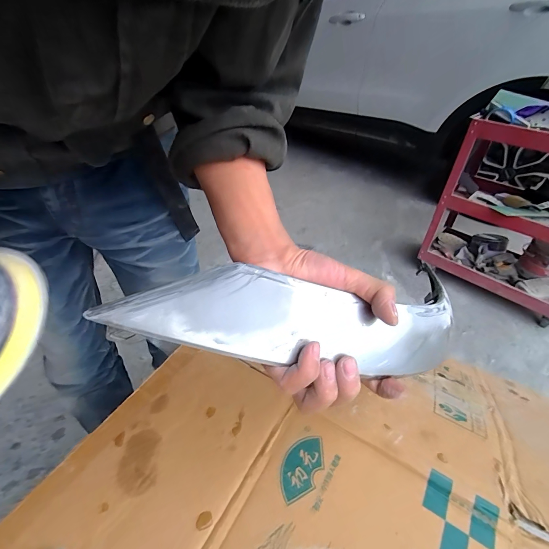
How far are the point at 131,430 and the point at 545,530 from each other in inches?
16.65

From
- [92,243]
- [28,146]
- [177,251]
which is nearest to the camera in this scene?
[28,146]

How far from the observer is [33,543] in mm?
280

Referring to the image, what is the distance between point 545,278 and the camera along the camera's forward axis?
1.391 m

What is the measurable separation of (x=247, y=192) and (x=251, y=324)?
12.0cm

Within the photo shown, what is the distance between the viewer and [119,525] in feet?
0.953

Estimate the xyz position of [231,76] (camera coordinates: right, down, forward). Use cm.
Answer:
(-3.6, -16.6, 25.6)

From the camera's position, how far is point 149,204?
44.9 centimetres

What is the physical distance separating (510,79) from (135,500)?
2137mm

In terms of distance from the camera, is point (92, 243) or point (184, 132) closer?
point (184, 132)

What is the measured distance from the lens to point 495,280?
1459mm

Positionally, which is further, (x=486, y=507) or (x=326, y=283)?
(x=486, y=507)

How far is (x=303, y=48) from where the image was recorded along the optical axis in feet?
0.963

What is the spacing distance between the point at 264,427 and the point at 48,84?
363 mm

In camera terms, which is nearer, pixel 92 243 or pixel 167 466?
pixel 167 466

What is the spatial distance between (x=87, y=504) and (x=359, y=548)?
0.862 feet

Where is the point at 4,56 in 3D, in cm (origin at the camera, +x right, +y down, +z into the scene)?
(-15.7, -12.7, 17.8)

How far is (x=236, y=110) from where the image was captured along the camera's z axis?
0.865ft

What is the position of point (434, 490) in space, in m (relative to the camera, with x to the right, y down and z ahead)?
(0.160, 0.216, 0.305)

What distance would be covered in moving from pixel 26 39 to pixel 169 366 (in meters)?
0.361

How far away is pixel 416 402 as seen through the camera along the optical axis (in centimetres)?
39.7

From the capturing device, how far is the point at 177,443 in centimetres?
34.4

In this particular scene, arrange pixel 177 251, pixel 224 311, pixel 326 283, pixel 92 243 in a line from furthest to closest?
pixel 177 251 > pixel 92 243 > pixel 326 283 > pixel 224 311
